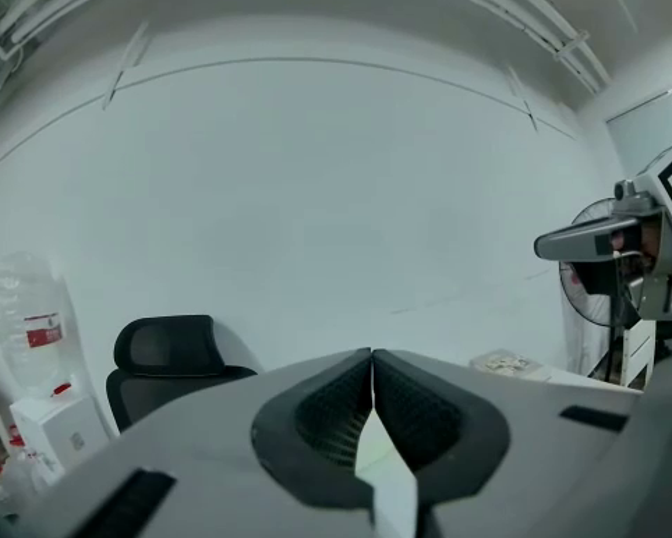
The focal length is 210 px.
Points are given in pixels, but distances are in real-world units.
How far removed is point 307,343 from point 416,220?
0.572 meters

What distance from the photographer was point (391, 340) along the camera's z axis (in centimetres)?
70.7

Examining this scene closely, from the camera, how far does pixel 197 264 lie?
0.628m

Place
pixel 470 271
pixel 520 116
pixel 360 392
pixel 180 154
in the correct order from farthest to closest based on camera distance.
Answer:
pixel 520 116, pixel 470 271, pixel 180 154, pixel 360 392

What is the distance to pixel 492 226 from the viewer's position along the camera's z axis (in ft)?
2.564

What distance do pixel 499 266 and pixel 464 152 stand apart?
0.565 m

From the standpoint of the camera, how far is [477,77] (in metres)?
0.818

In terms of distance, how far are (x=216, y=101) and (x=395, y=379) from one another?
3.322 feet

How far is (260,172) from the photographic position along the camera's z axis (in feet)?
2.155

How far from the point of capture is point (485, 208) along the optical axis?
30.62 inches

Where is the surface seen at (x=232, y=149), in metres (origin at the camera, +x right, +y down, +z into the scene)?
(-0.375, -0.401, 0.643)

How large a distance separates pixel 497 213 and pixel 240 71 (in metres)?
1.322

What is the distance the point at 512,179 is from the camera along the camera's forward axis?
81.1 centimetres

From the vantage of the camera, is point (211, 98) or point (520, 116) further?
point (520, 116)

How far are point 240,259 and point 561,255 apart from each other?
2.378 ft

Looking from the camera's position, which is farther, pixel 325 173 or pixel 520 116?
pixel 520 116

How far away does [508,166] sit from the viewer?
0.810 m

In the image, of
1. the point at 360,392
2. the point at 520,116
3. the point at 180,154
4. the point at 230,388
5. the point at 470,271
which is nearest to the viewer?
the point at 230,388

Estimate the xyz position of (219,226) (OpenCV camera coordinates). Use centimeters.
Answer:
(-37.5, -12.8, 64.0)

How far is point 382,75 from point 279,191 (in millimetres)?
746

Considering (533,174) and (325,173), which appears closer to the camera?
(325,173)

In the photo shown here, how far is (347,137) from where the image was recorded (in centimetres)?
69.7

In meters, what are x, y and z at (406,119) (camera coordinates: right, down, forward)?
(0.286, -0.643, 0.731)
